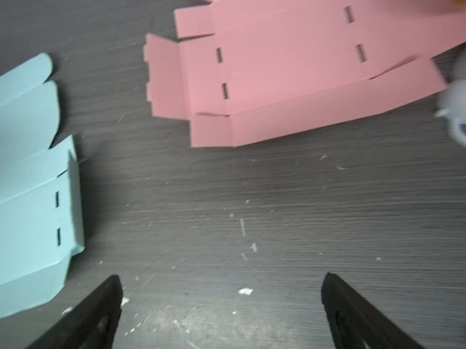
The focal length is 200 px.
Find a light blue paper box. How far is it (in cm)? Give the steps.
Location: (10, 247)
Edge pixels: (14, 68), (14, 313)
Apparent size = 313 - 68 = 245 px
Physical size ≈ 32.5 cm
Distance from the camera = focal length × physical size / apparent size = 200 × 32.5 / 245 = 26.5 cm
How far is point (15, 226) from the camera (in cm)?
27.5
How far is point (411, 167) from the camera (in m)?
0.186
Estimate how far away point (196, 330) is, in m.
0.205
